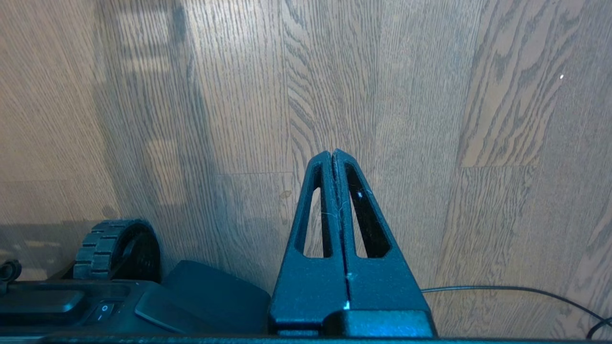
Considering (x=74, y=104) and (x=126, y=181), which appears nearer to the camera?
(x=74, y=104)

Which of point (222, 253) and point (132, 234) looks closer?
point (132, 234)

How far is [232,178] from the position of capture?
50.0cm

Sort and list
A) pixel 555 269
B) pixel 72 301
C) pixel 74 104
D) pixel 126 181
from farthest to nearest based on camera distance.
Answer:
pixel 555 269, pixel 126 181, pixel 74 104, pixel 72 301

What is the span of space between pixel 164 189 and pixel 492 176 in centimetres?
52.6

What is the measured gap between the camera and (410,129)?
1.473ft

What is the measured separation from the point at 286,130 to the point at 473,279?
0.432 metres

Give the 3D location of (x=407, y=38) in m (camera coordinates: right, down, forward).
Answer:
(0.131, -0.177, 0.399)

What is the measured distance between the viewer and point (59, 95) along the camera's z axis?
1.485ft

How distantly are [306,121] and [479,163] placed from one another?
270mm

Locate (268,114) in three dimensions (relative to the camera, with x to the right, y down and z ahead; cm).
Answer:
(-5.6, -8.8, 45.2)

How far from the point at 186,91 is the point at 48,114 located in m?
0.222

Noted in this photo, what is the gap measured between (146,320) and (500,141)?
1.692 ft

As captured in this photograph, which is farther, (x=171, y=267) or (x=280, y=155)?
(x=171, y=267)

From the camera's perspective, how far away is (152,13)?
0.401 m

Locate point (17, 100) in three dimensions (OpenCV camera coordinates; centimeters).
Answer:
(-43.0, -11.2, 45.9)

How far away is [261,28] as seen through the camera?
40.4cm

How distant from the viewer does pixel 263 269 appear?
575 millimetres

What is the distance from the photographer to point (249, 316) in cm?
48.8

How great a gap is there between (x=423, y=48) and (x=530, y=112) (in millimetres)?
184

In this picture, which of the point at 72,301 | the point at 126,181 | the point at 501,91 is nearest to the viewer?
the point at 72,301

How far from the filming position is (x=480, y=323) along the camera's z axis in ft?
1.988

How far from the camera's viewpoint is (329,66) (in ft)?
1.375
